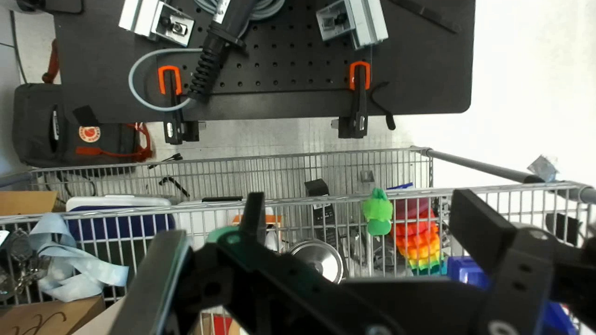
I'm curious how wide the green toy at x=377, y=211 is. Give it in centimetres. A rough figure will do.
approx. 5 centimeters
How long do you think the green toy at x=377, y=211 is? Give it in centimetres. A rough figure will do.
approx. 8 centimeters
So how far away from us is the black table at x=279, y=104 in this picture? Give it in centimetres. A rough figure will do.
approx. 51 centimeters
